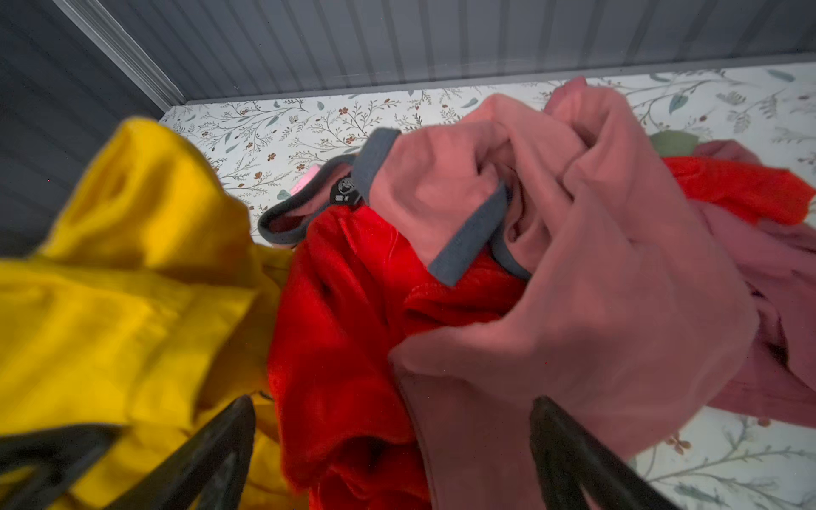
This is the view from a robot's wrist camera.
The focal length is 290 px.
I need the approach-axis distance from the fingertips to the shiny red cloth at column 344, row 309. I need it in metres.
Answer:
roughly 0.056 metres
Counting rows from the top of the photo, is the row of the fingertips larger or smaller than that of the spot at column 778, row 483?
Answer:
smaller
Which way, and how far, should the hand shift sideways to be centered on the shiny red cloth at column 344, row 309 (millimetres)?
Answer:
24 millimetres left
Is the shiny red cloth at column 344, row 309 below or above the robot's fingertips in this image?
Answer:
above
